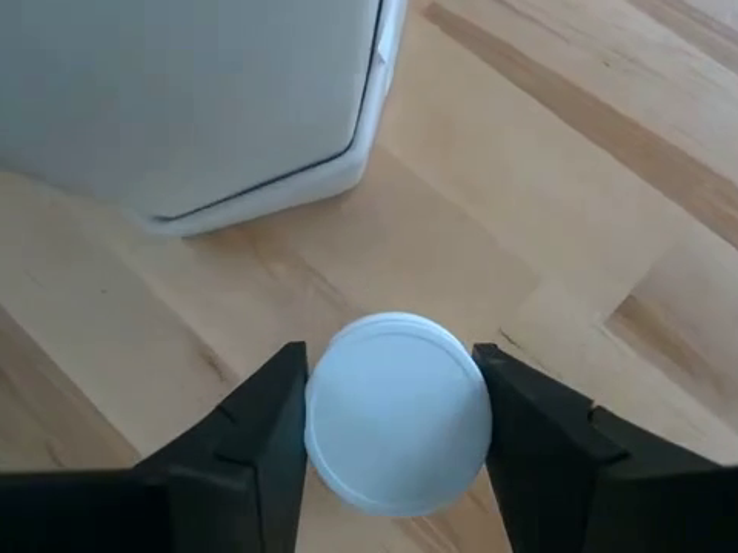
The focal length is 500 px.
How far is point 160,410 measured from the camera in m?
0.171

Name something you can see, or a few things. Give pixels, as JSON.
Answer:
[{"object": "plant pot", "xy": [113, 92]}]

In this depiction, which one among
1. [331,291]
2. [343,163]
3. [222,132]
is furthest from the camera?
[331,291]

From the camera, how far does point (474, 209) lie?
0.166 m

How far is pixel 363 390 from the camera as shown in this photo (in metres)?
0.092

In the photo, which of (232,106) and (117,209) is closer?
(232,106)

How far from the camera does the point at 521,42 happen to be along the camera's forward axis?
6.66 inches

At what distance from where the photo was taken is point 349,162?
148 millimetres

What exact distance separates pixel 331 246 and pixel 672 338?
0.364 feet

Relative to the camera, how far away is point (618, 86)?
164 mm

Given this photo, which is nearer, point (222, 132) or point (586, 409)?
point (586, 409)

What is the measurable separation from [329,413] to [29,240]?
0.513 ft

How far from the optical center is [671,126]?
0.530ft

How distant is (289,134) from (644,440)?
0.095 meters

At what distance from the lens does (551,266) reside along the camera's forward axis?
162 millimetres

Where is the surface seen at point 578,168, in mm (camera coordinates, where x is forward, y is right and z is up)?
(163, 68, 35)

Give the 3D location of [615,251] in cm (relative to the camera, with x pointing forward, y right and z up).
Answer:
(16.0, 7.8, 0.8)

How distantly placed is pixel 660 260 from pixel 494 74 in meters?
0.080
